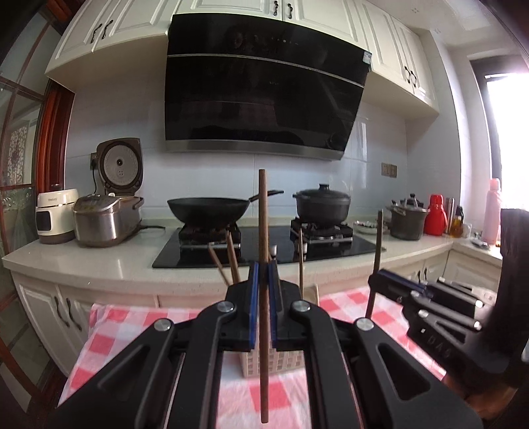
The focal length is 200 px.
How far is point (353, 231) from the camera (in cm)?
97.3
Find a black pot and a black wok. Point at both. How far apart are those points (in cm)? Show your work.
Black pot: at (326, 207), depth ≈ 74.4 cm
Black wok: at (212, 213), depth ≈ 63.8 cm
Offset in the image plane ≈ 40.0 cm
Depth offset = 74.4 - 63.8 = 10.6 cm
Total distance = √(offset in the image plane² + depth offset²) = √(40.0² + 10.6²) = 41.4 cm
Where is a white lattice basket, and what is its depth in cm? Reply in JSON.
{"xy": [280, 361], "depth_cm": 27.6}
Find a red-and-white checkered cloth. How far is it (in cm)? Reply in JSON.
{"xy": [114, 325], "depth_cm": 34.0}
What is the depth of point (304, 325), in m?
0.071
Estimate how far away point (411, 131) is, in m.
1.198
